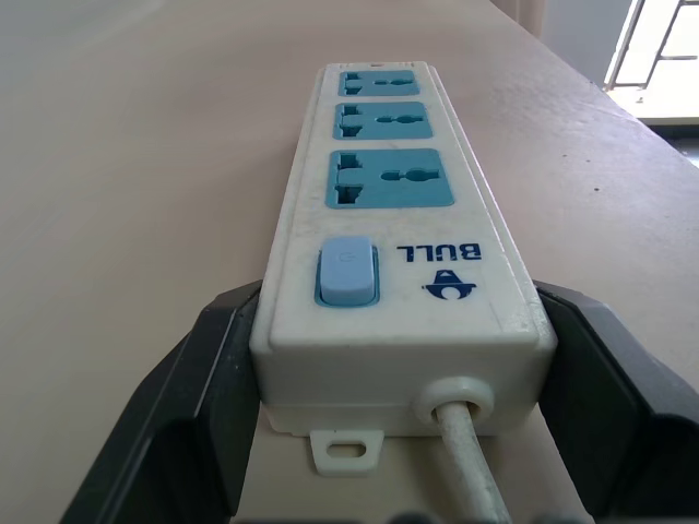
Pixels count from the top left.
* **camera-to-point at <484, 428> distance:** 9.2cm
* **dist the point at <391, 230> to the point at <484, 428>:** 4.8cm
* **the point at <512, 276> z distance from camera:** 8.7cm
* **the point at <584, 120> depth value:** 22.6cm
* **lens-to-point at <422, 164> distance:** 12.5cm
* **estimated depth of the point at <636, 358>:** 6.5cm
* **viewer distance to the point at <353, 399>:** 8.5cm
